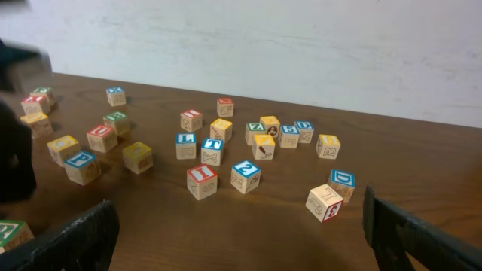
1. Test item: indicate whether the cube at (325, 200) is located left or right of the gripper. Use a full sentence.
The side of the gripper that the cube at (325, 200) is on is the right.
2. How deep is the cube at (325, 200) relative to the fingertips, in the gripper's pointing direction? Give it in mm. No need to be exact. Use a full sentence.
The approach-axis offset between the TCP and the cube at (325, 200) is 167 mm.
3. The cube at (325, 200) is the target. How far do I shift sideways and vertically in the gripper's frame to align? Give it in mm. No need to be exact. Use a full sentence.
The in-plane displacement from the gripper axis to the cube at (325, 200) amounts to 105 mm to the right and 126 mm down.
